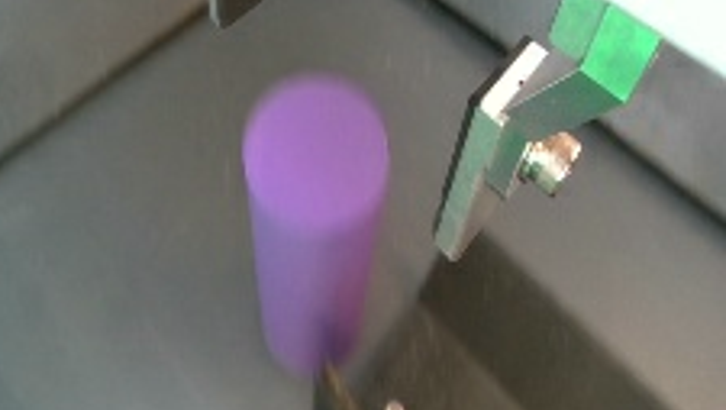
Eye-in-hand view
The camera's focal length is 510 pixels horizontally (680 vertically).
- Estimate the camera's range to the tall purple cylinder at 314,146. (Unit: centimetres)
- 17.4 cm
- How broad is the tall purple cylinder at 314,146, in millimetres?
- 42 mm
